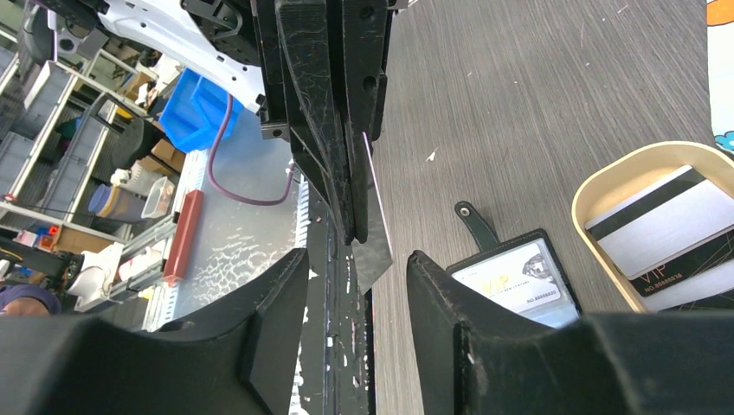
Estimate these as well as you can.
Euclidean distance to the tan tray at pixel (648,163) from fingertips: 0.272 meters
